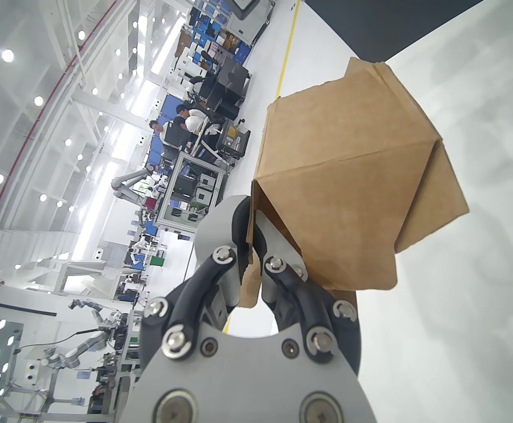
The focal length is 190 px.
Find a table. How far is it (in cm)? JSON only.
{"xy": [441, 321], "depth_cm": 25.1}
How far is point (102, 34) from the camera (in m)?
4.594
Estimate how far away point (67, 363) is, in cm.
222.1
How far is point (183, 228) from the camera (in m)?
2.925
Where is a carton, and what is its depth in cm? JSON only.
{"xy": [345, 160], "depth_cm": 8.6}
